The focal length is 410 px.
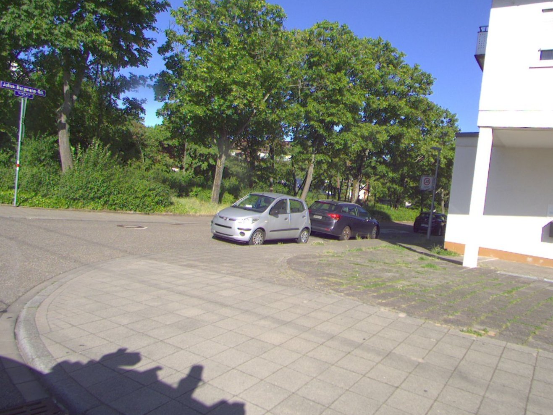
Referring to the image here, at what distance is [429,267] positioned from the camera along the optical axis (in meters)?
9.50

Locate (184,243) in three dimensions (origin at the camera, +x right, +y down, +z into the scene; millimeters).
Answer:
(-2395, 914, 11313)

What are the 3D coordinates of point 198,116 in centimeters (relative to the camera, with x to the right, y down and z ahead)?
(-340, -388, 1908)

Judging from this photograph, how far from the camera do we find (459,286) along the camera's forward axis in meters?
7.38

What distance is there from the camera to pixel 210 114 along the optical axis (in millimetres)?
22394

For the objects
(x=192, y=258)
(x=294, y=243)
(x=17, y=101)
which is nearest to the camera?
(x=192, y=258)

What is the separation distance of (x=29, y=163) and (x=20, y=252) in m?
10.5

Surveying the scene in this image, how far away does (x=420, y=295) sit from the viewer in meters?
6.21

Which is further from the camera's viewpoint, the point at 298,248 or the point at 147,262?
the point at 298,248

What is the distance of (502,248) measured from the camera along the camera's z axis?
12.2 metres

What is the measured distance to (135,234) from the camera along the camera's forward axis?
12099 millimetres

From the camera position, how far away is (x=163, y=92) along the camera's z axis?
18452mm

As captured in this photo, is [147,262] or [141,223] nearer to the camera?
[147,262]

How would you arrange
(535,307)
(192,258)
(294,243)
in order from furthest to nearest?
1. (294,243)
2. (192,258)
3. (535,307)

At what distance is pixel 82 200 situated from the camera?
16083 millimetres

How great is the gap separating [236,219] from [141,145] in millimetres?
34622

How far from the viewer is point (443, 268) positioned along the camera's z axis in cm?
965

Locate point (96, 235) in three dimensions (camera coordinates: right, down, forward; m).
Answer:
(-4.40, 0.68, 10.86)

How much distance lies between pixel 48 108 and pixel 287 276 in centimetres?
1770

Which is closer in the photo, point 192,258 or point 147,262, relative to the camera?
point 147,262

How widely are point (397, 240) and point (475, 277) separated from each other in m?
10.2

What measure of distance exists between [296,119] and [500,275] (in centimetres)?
1800

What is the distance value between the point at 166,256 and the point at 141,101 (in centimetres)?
1654
